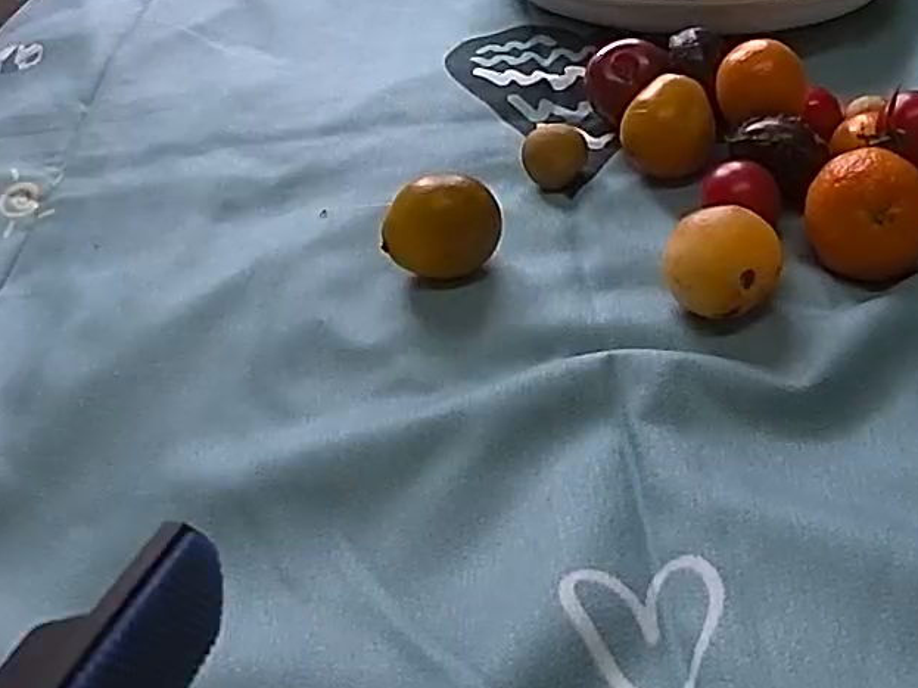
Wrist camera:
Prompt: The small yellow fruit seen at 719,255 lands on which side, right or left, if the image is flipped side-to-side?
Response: Left

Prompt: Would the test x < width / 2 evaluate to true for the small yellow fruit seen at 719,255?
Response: No

